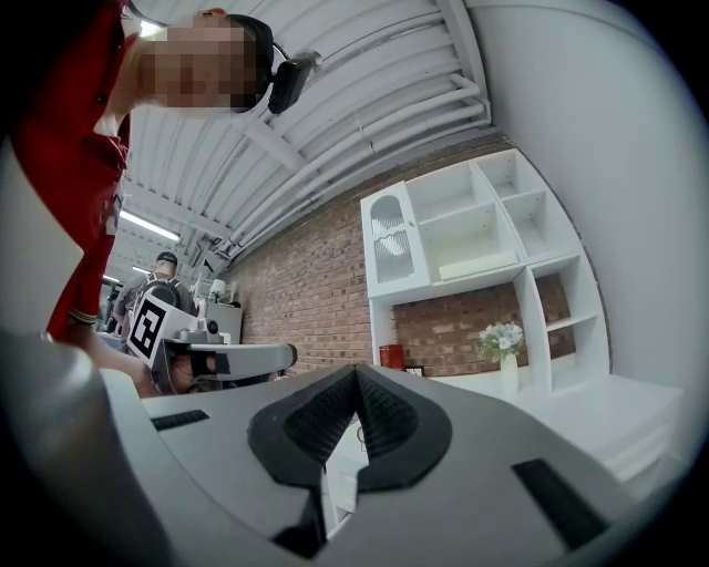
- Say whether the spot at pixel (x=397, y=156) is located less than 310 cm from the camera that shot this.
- Yes.
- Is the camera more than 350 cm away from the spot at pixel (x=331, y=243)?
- No.
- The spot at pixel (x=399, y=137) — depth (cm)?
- About 110.8 cm from the camera.
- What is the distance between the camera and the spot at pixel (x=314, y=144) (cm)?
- Looks like 148.2 cm.
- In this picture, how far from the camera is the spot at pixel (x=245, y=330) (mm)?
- Roughly 2076 mm from the viewpoint.
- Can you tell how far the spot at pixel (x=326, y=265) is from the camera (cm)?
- About 151.5 cm from the camera.
